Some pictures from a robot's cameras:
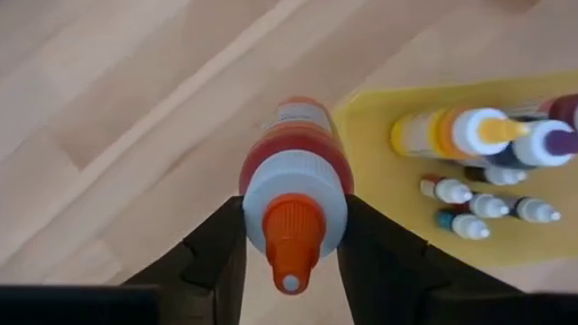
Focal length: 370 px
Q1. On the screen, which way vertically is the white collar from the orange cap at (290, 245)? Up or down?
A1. Up

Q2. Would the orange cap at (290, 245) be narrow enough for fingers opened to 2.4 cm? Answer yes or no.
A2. Yes

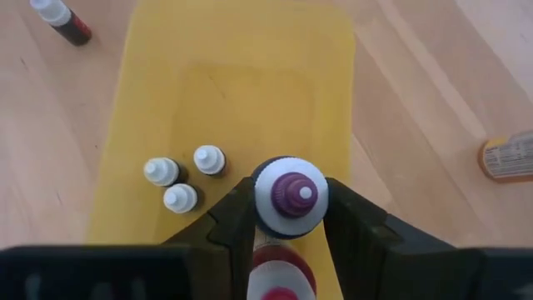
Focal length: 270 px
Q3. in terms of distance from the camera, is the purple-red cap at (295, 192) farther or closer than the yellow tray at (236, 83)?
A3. Closer

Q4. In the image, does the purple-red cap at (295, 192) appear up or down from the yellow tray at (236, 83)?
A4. Down

